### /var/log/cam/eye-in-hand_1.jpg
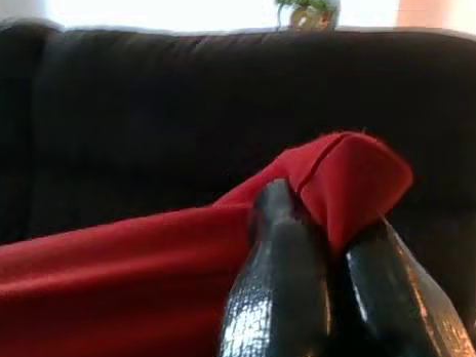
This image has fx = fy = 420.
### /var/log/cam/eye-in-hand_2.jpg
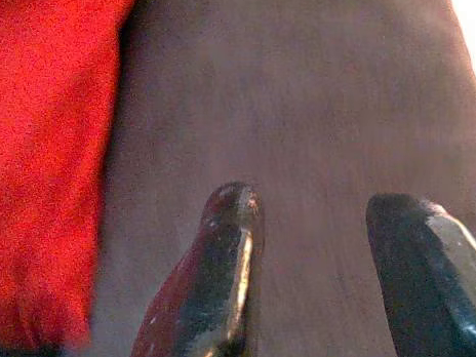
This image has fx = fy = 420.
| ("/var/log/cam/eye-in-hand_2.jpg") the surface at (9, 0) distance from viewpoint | 0.24 m |
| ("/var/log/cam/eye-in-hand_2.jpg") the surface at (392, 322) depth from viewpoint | 0.08 m |
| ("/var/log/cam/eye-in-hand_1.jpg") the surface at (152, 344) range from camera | 0.09 m |
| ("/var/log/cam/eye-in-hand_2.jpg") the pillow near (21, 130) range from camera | 0.22 m |
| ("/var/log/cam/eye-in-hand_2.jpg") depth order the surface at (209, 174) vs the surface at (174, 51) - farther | The surface at (174, 51) |
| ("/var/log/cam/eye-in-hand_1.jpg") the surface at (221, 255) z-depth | 0.09 m |
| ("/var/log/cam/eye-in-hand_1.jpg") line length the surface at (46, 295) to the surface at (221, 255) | 0.04 m |
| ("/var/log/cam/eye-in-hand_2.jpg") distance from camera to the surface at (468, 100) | 0.25 m |
